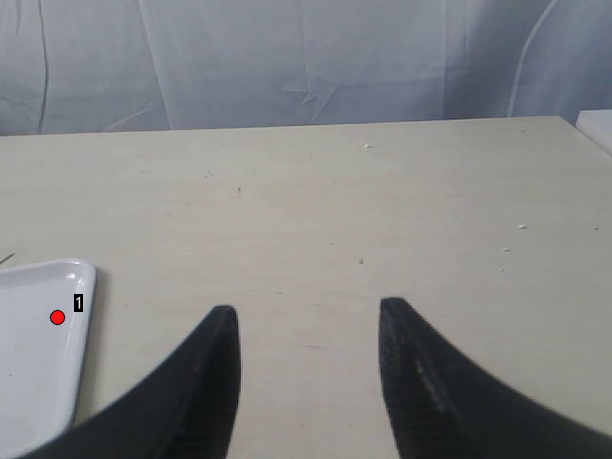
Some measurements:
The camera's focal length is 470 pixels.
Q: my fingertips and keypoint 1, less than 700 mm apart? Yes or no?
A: yes
